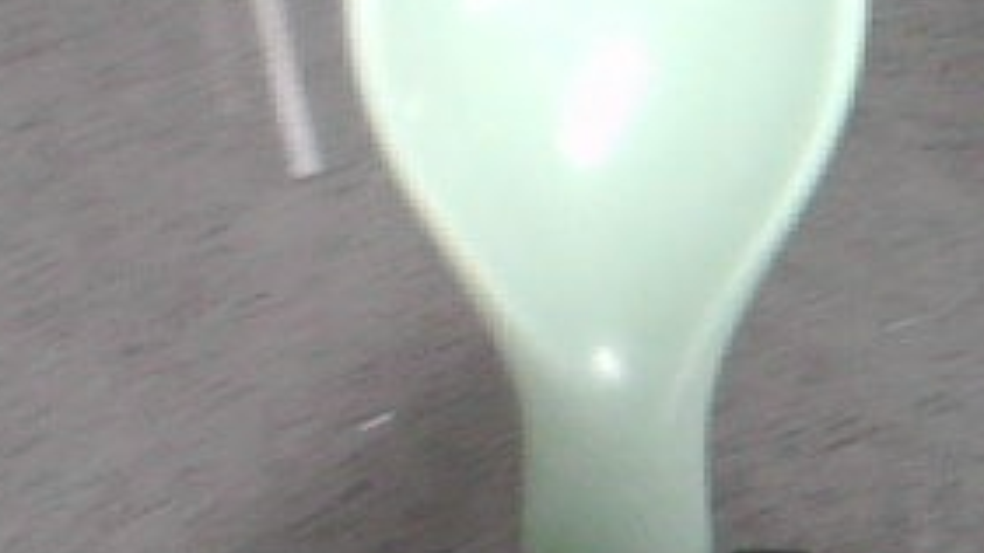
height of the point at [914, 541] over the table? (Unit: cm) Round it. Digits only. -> 0
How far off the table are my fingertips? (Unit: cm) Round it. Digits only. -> 28
